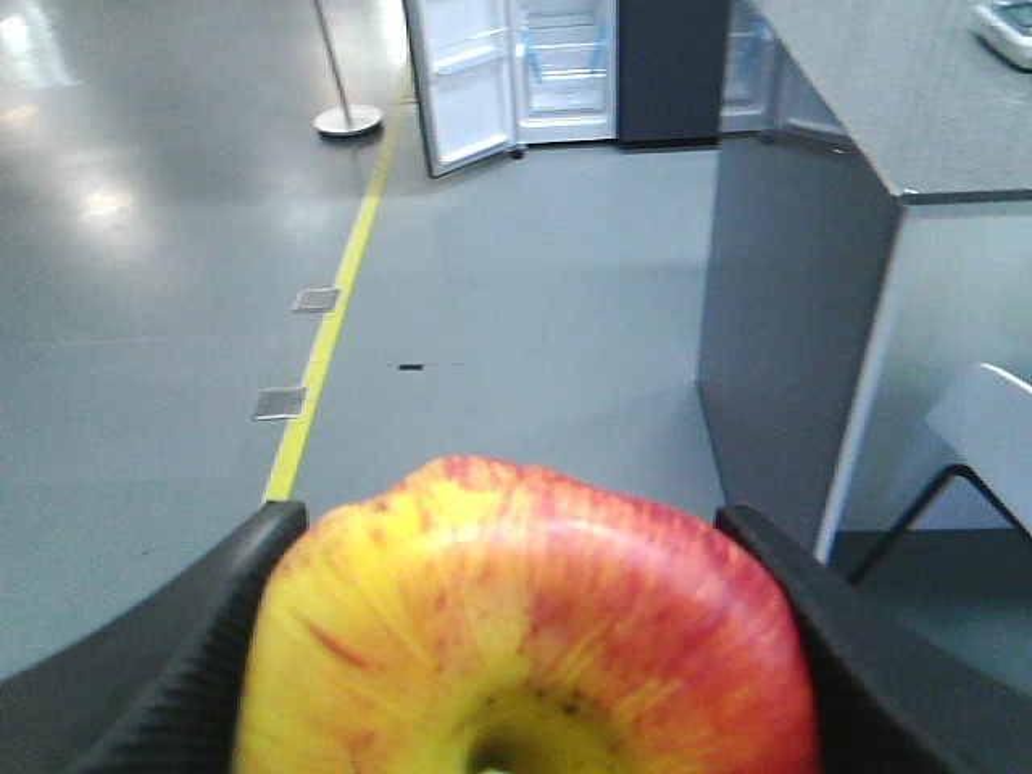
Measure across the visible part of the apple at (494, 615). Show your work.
Actual size ≈ 5.9 cm
Opposite edges: (258, 615), (790, 615)
Size in the image = 790 - 258 = 532 px
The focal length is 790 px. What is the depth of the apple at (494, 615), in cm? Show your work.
Depth = focal length · actual size / size in the image = 790 · 5.9 / 532 = 8.8 cm
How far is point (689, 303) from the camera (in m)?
2.19
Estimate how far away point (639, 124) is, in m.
2.87
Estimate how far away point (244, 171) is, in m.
3.05
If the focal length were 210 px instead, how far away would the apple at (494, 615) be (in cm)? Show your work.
Depth = focal length · actual size / size in the image = 210 · 5.9 / 532 = 2.3 cm
